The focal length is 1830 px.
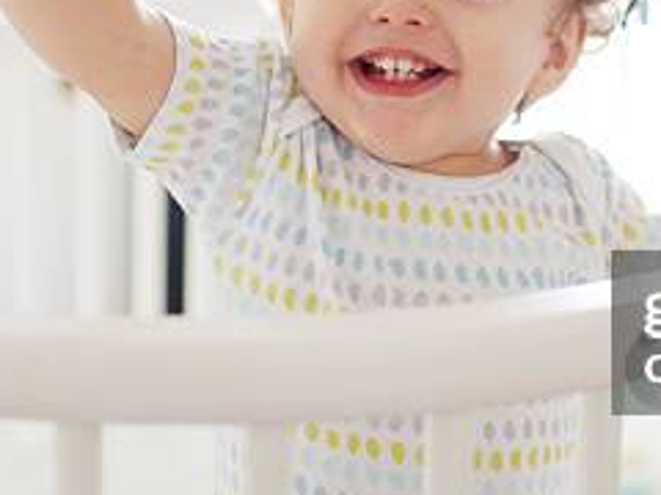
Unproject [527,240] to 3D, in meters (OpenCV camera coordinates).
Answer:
(0.11, 0.00, 1.01)

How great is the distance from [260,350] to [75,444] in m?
0.07

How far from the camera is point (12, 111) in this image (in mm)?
2111

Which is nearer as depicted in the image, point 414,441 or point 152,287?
point 414,441

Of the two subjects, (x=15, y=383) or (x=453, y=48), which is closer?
(x=15, y=383)

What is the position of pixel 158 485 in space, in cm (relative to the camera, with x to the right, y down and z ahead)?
(-15, 20, 158)

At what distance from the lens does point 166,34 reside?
0.98 metres

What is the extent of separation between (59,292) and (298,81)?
1261 millimetres

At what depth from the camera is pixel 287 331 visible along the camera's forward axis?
666 mm

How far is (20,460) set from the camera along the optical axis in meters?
1.50

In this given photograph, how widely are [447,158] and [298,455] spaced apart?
0.21 m

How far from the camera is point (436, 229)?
99cm

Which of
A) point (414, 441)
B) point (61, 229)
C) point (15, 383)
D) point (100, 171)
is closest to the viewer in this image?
point (15, 383)

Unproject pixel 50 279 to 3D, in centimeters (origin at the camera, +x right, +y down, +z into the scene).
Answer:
(-33, 4, 221)

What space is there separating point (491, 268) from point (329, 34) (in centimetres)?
15

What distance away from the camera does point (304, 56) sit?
1.00 metres

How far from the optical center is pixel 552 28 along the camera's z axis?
1056 millimetres

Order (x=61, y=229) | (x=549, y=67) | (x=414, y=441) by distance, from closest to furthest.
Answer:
(x=414, y=441), (x=549, y=67), (x=61, y=229)

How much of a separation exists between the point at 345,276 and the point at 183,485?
668 mm

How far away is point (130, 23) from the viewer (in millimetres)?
949

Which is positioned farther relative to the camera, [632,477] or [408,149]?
[632,477]

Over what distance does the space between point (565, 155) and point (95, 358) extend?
1.60ft

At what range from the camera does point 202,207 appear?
39.9 inches
